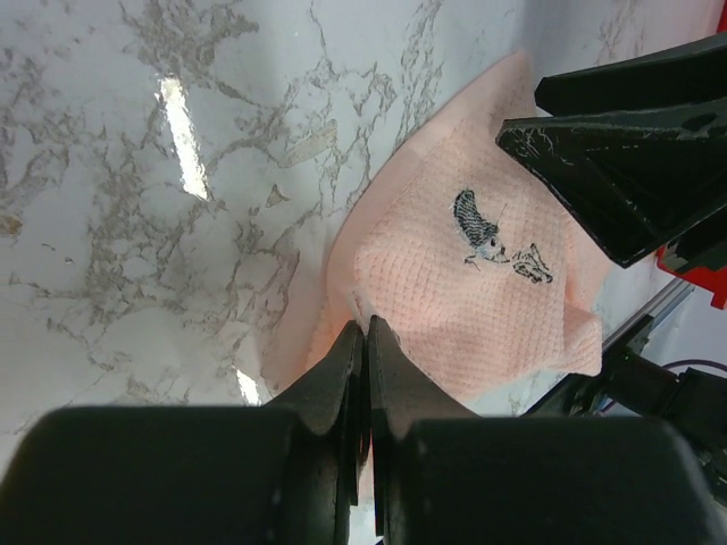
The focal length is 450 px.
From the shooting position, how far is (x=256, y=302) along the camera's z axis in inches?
6.58

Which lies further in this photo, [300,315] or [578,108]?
[578,108]

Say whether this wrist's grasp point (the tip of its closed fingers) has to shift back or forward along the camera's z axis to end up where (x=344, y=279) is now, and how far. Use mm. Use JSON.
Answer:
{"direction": "forward", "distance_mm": 34}

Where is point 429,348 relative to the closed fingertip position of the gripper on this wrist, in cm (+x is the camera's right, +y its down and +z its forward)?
(3.3, 2.0, 8.4)

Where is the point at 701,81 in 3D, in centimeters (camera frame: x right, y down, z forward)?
(13.4, -7.8, 17.8)

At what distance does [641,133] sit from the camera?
0.521 ft

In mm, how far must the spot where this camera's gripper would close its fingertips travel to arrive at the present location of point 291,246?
44

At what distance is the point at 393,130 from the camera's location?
0.176 m

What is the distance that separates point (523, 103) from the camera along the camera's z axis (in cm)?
21.8

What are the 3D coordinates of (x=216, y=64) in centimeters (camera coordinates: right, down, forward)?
(-4.3, -5.9, 12.5)

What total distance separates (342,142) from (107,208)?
0.081m

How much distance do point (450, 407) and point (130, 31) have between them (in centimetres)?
11.6

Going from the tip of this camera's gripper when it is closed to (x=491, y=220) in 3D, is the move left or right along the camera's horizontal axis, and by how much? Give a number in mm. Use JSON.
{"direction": "right", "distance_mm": 63}

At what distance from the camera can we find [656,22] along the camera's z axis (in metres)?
0.279

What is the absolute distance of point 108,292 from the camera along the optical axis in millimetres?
131

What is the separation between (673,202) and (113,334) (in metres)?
0.206

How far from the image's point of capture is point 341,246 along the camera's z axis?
180 millimetres

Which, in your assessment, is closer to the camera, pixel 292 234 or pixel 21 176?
pixel 21 176

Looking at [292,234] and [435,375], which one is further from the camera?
[435,375]

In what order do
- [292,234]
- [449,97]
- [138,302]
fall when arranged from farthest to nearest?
[449,97], [292,234], [138,302]

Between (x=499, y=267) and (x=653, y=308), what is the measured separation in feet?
1.547

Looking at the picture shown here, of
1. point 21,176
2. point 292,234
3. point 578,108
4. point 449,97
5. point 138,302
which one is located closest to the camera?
point 21,176

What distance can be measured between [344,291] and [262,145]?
0.066 m

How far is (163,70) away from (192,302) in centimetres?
7.2

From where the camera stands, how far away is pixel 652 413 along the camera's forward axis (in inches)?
19.22

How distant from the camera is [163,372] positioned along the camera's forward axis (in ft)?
0.503

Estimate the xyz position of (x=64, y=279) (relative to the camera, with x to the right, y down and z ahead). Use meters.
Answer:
(-0.085, 0.001, 0.122)
